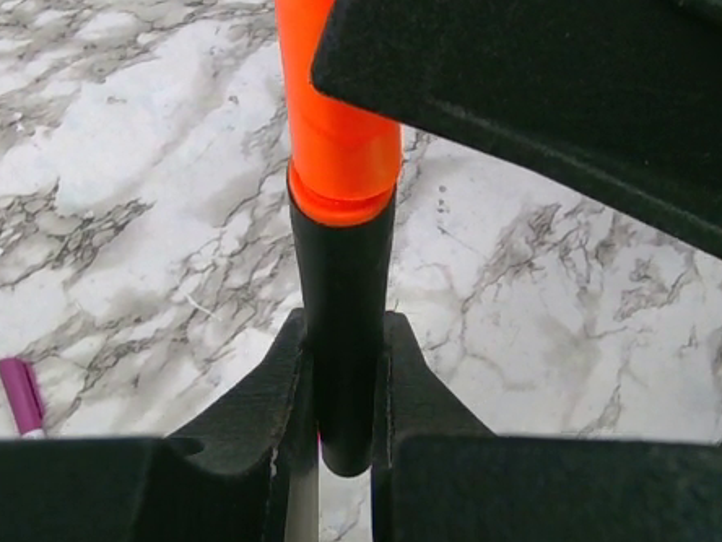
Camera distance of the point at (332, 201) in inches? Digits only. 3.5
what is distance between the point at (485, 140) and the point at (617, 196)
Answer in inches. Digits only. 0.7
How far does the camera sit from the point at (552, 30) in inches? Digits only. 2.6
camera to the point at (667, 261) longer than camera to the point at (617, 196)? yes
What is the depth value of the point at (491, 288) in inches? Digits only. 18.0
